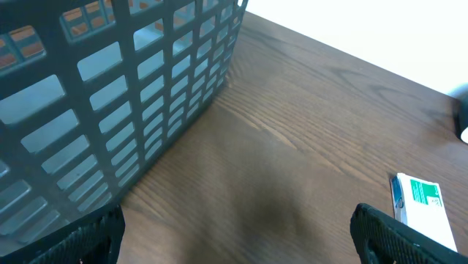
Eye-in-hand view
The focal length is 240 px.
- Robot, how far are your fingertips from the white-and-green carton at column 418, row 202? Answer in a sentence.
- The straight-line distance between the gripper tips and the white-and-green carton at column 418, row 202 is 12.3 inches.
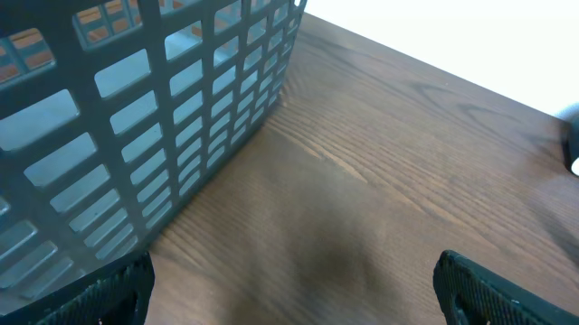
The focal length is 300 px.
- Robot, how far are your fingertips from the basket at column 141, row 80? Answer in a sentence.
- The straight-line distance between the gripper tips and the basket at column 141, row 80 is 4.1 inches.
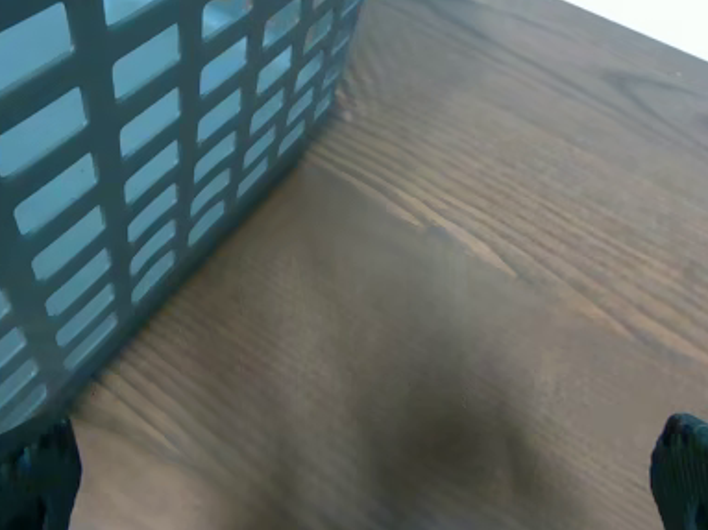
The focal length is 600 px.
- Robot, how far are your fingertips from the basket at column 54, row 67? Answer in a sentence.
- The straight-line distance between the gripper tips and the basket at column 54, row 67 is 4.1 inches.
